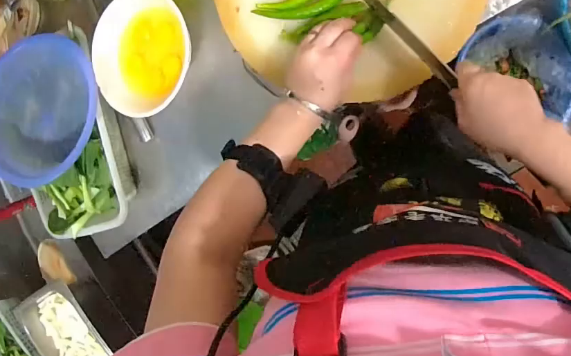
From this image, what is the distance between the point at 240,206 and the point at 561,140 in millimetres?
305

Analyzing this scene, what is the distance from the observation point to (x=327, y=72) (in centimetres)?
44.1

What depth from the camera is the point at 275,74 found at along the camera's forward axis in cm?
53.1

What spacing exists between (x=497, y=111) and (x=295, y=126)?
0.208 meters

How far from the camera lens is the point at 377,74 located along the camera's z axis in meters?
0.506

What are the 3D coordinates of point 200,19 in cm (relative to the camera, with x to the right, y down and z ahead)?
(-13.2, -22.2, 58.1)

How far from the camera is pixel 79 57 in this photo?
1.786ft

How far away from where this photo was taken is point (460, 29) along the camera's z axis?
456 millimetres

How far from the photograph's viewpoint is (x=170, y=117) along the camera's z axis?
62.6cm

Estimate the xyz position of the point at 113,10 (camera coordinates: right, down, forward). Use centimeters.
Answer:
(-26.3, -22.5, 54.9)

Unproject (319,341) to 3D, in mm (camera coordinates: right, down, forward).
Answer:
(15, 92, 227)

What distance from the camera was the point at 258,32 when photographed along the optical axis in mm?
528

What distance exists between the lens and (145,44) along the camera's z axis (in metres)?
0.566

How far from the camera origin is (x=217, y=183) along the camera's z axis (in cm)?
41.1
